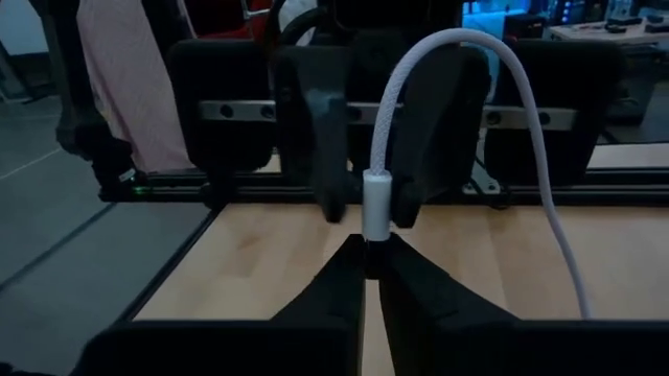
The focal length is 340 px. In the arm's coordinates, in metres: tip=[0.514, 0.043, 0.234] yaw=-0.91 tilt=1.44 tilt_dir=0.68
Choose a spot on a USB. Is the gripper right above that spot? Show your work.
USB: at (377, 204)
Going straight down, the gripper lands at: (370, 247)
Gap right in the image ~ 0.003 m
Gap up in the image ~ -0.006 m (as if seen from straight overhead; perspective puts the point's pixel above the landing spot)
Image right, in the arm's axes = (cos(yaw), sin(yaw)) = (cos(-0.91), sin(-0.91)) = (0.614, -0.790)
Image up, in the arm's axes = (-sin(yaw), cos(yaw)) = (0.790, 0.614)
Move = gap right * image right + gap up * image up = 0.003 * (0.614, -0.790) + (-0.006) * (0.790, 0.614) = (-0.003, -0.006) m
New position = tip + move = (0.514, 0.043) + (-0.003, -0.006) = (0.511, 0.037) m
Distance to move = sqrt((-0.003)**2 + (-0.006)**2) = 0.007 m
Lined up (within 0.02 m)? 0.007 < 0.02, so yes
